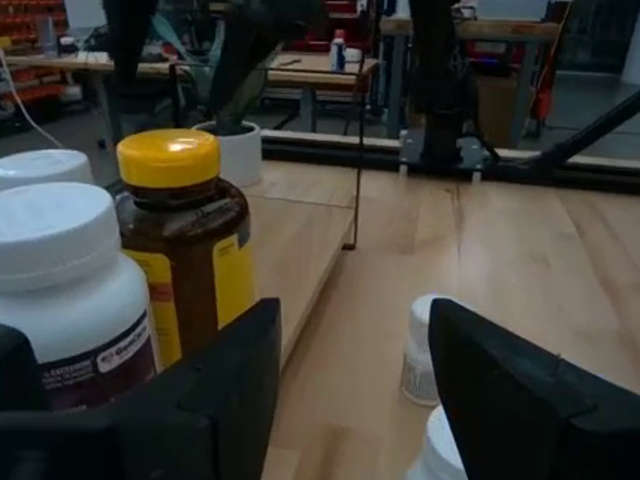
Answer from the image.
Not the pixel distance, the real one: how far is the spot at (383, 162) from the spot at (420, 129)?
11.1 centimetres
Camera-to-spot at (278, 171) range?
74.5 centimetres
What depth would a depth sensor at the camera report for the spot at (420, 129)?
82.6 centimetres
Of the two, the spot at (500, 441) and the spot at (416, 373), which one is farther back?
the spot at (416, 373)
Given the spot at (156, 470) and the spot at (383, 162), return the one closer to the camera.
the spot at (156, 470)
What is the direct line distance between the spot at (156, 470) and the spot at (500, 441)?
5.7 centimetres
